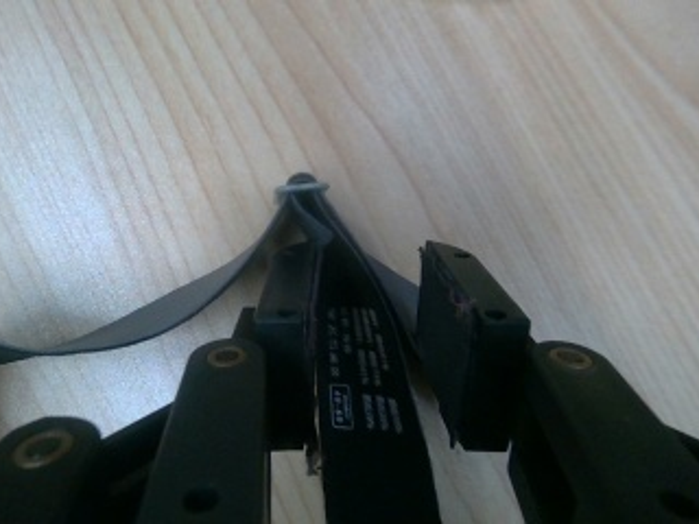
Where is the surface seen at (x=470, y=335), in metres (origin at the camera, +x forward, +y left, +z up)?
(0.075, -0.019, -0.011)

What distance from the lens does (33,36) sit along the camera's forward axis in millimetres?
126

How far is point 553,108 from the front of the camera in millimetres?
142

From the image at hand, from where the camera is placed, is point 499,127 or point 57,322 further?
point 499,127

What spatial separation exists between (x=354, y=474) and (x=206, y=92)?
10.7 centimetres

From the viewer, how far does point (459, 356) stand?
0.078 meters

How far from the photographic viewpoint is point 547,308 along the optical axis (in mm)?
136

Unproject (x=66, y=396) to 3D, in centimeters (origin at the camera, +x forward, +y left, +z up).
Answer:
(11.6, 7.2, -3.4)

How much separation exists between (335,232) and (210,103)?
58mm

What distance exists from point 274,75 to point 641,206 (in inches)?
4.44

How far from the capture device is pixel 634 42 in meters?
0.148

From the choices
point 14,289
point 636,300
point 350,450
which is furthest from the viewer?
point 636,300

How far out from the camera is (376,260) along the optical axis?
126 millimetres

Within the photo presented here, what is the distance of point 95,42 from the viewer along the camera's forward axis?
0.128m

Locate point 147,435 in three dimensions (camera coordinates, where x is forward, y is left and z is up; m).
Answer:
(0.066, 0.029, -0.025)

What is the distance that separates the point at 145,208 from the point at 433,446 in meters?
0.100

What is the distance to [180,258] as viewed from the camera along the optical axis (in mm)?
125

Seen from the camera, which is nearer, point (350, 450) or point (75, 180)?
point (350, 450)

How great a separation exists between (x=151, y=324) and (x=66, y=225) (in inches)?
1.41

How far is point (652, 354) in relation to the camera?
5.43 inches

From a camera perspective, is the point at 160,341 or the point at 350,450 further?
the point at 160,341

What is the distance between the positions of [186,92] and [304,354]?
92 millimetres

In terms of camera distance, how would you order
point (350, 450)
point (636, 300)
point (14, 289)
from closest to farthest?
point (350, 450) < point (14, 289) < point (636, 300)
